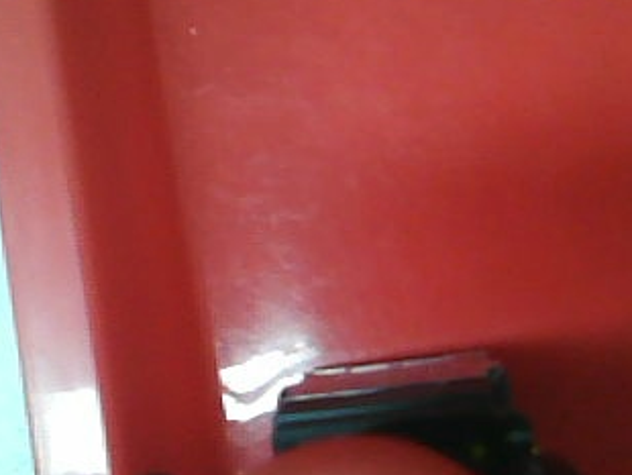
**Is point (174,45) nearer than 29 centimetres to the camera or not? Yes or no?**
Yes.

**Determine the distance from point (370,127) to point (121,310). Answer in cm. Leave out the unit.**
5.2

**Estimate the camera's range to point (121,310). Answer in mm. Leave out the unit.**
155

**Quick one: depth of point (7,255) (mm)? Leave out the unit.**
151

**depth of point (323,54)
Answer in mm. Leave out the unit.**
171

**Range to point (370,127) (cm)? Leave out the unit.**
17.0

